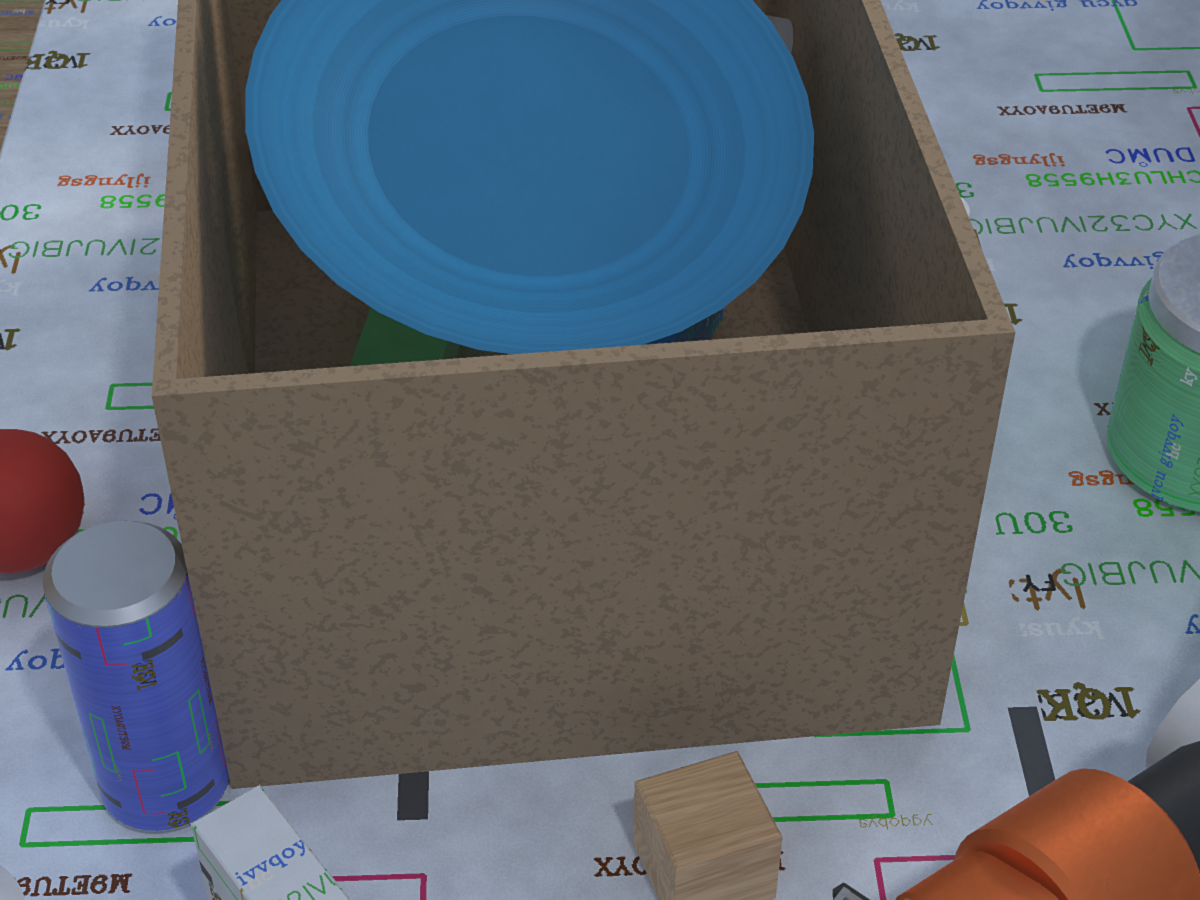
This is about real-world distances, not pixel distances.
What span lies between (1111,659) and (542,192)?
323 millimetres

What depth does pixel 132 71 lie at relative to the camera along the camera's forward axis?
1220 mm

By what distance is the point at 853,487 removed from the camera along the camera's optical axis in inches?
29.64

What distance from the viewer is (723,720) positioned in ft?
2.759

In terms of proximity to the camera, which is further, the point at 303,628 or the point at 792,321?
the point at 792,321

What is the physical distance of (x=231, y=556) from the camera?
0.740 meters

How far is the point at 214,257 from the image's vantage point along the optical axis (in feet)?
2.807

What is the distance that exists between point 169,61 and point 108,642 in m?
0.588

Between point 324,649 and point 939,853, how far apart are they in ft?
0.854

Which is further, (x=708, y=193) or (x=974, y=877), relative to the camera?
(x=708, y=193)

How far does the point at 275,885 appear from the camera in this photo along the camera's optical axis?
0.700 metres

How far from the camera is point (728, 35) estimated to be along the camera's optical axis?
2.904ft

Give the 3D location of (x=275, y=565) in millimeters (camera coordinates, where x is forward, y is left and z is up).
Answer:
(746, 120, -43)

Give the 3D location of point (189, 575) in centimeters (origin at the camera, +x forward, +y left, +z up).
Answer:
(74.4, 15.2, -4.6)

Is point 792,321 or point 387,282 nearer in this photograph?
point 387,282

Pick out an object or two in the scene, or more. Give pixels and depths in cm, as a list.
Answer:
- can (138, 673): 74.7 cm

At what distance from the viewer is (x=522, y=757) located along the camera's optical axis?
33.17 inches

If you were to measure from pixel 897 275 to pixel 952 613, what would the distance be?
0.143 meters
